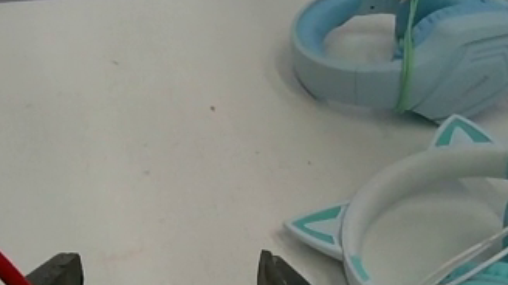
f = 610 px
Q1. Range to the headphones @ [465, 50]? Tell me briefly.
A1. That's 47.7 cm.

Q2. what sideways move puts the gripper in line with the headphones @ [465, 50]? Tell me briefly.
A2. Just about 22.0 cm to the right.

